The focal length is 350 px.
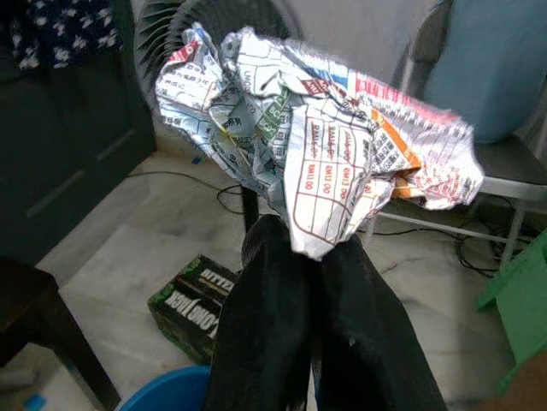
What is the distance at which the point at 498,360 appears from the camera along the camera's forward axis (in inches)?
32.80

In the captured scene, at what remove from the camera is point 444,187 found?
100 mm

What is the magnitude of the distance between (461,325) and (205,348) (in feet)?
2.132

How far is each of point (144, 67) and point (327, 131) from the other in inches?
19.96

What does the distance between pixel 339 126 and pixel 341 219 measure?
0.85 inches

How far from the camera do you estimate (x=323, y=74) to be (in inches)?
3.51

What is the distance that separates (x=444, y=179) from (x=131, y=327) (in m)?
0.931

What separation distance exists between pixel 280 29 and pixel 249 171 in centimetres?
42.5

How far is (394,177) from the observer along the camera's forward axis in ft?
0.312

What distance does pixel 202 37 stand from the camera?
0.093 metres

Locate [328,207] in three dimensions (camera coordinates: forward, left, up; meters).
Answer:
(0.067, -0.011, -0.001)

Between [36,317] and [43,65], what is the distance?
2.239 feet

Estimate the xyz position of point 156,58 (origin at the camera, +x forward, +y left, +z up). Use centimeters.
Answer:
(50.5, 16.7, 20.9)

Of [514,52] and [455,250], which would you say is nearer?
[514,52]

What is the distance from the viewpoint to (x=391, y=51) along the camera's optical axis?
41.01 inches

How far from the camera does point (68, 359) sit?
584 mm

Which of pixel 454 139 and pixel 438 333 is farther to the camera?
pixel 438 333

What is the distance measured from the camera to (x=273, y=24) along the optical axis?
0.457 metres

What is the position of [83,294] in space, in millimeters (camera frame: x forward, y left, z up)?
(935, 505, -243)

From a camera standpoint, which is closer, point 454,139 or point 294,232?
point 294,232

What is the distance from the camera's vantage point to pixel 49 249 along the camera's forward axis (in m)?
1.033

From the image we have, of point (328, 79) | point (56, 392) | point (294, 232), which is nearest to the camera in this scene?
point (294, 232)

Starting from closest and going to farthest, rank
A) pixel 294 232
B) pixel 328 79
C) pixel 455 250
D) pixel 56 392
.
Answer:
pixel 294 232 → pixel 328 79 → pixel 56 392 → pixel 455 250
